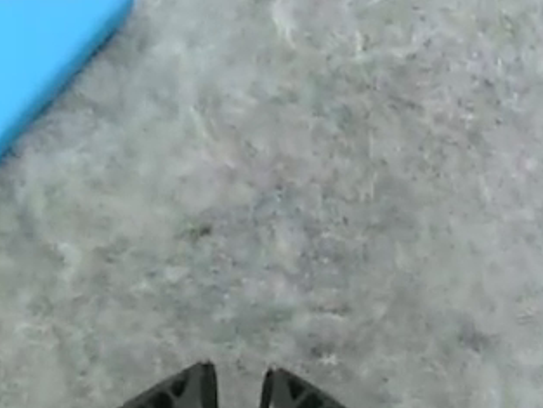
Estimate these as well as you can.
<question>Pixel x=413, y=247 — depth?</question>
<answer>181 mm</answer>
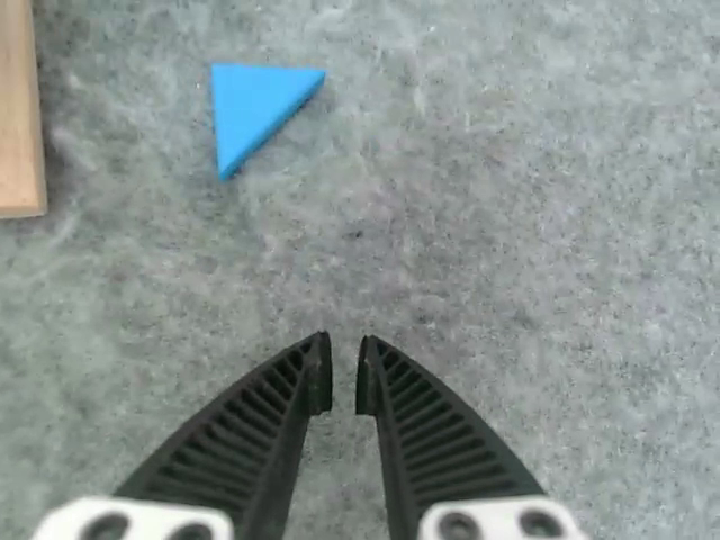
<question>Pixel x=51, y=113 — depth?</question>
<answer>147 mm</answer>
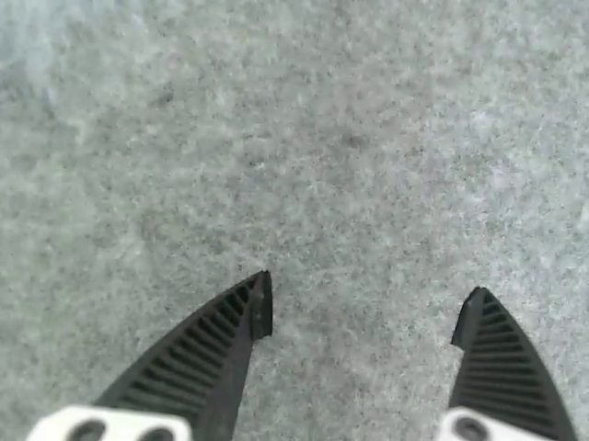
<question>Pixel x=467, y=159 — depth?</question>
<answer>164 mm</answer>
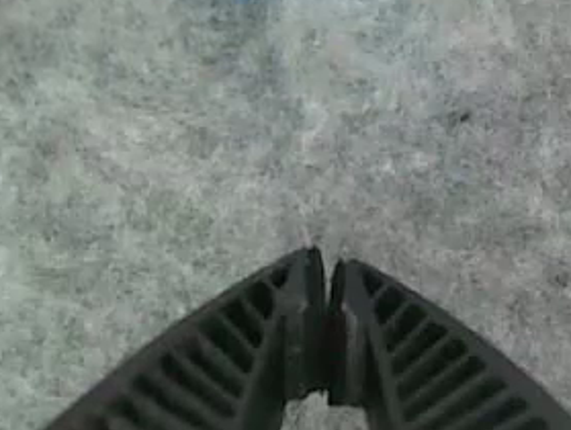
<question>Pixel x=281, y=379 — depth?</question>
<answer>119 mm</answer>
